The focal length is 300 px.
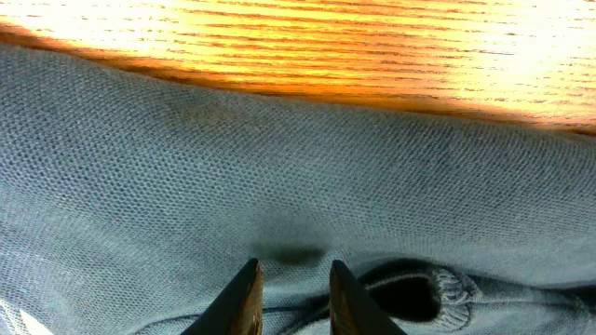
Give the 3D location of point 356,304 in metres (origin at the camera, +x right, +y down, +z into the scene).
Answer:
(0.012, 0.030, 0.065)

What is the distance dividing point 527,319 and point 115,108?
0.171 m

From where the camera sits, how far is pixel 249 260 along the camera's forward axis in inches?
3.76

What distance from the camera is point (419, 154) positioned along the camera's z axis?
0.079 meters

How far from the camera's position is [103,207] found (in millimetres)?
70

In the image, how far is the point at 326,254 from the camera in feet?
0.321

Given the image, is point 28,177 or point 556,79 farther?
point 556,79

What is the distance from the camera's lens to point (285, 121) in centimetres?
7.8

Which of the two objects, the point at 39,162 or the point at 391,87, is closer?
the point at 39,162

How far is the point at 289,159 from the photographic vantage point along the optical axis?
7.4 centimetres

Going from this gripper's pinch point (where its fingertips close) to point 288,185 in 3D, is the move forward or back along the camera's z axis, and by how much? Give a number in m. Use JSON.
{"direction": "back", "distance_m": 0.020}

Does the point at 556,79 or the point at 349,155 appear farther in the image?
the point at 556,79

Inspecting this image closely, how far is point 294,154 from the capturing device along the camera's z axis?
2.93 inches

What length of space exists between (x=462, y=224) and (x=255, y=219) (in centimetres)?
5.8

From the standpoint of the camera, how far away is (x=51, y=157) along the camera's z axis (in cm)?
6.5

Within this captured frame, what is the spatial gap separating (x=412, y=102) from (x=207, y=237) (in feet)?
0.265

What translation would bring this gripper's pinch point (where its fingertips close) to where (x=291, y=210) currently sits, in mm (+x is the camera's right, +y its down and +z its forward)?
(-1, -23, -15)

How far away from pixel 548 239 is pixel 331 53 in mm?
91

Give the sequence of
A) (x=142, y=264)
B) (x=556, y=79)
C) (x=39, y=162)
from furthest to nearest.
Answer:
1. (x=556, y=79)
2. (x=142, y=264)
3. (x=39, y=162)

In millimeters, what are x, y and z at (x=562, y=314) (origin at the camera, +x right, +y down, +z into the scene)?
(115, 63, 130)

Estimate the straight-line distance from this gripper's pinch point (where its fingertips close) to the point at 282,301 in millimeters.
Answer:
26

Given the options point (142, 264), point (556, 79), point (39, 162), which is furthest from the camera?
point (556, 79)

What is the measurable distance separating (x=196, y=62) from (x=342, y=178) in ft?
0.189

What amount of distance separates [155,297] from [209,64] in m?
0.076

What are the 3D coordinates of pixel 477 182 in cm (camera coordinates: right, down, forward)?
(4.8, 0.4, 8.1)

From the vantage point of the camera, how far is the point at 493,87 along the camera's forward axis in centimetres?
10.6

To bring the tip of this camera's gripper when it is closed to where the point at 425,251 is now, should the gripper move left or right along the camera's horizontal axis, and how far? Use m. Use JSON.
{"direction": "right", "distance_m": 0.042}
